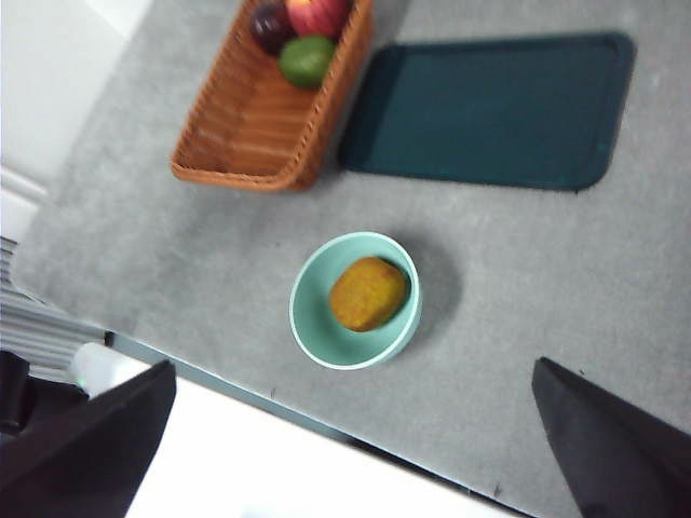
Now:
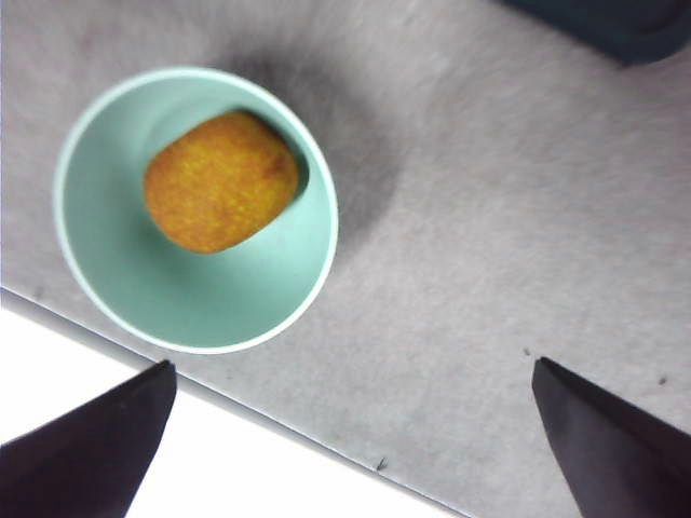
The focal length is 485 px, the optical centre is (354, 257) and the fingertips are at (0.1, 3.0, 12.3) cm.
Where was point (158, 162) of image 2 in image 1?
[336, 284]
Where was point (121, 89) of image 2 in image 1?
[327, 244]
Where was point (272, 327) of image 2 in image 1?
[375, 356]
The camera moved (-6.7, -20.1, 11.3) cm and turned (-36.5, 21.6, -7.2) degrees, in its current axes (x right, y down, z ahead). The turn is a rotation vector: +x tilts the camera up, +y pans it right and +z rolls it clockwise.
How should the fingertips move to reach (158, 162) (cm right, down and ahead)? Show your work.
Same point in image 1: (336, 284)
Lens distortion: small
With the camera's turn undone = (336, 284) rotated by (36.5, -21.6, 7.2) degrees = (128, -101)
Parallax in y = -101 - 162 = -263 px
Pixels from centre = -101 - 257 = -358 px
Depth = (focal length * move down - pixels from centre * move ahead) / parallax = (485 * (-20.1) - (-358) * 11.3) / (-263) = (-9748.5 - (-4045.4)) / (-263) = -5703.1 / (-263) = 21.7 cm
Right of the camera = (x - centre x) * depth / focal length = (158 - 354) * 21.7 / 485 = -8.8 cm
Down from the camera = (y - centre y) * depth / focal length = (162 - 257) * 21.7 / 485 = -4.3 cm
Offset = (right, down, depth) - fingertips = (-8.8, -4.3, 21.7) - (0.1, 3.0, 12.3) = (-8.9, -7.3, 9.4) cm
Would the fingertips close on that exact spot? no
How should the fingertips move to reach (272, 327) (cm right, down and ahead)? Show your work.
Same point in image 1: (375, 356)
Lens distortion: small
With the camera's turn undone = (375, 356) rotated by (36.5, -21.6, 7.2) degrees = (180, 12)
Parallax in y = 12 - 327 = -315 px
Pixels from centre = 12 - 257 = -245 px
Depth = (focal length * move down - pixels from centre * move ahead) / parallax = (485 * (-20.1) - (-245) * 11.3) / (-315) = (-9748.5 - (-2768.5)) / (-315) = -6980 / (-315) = 22.2 cm
Right of the camera = (x - centre x) * depth / focal length = (272 - 354) * 22.2 / 485 = -3.8 cm
Down from the camera = (y - centre y) * depth / focal length = (327 - 257) * 22.2 / 485 = 3.2 cm
Offset = (right, down, depth) - fingertips = (-3.8, 3.2, 22.2) - (0.1, 3.0, 12.3) = (-3.9, 0.2, 9.9) cm
Would the fingertips close on that exact spot? no
